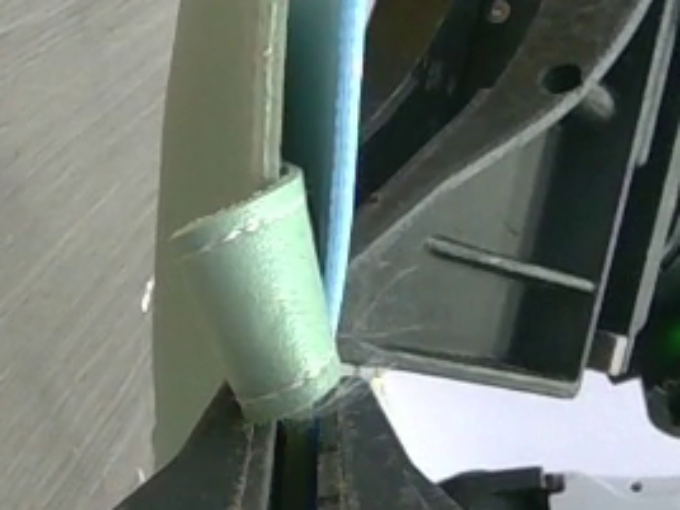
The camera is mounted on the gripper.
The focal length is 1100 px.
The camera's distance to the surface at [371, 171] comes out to 22.0cm.
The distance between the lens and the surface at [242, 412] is 12.0cm.
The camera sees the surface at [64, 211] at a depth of 45.0cm.
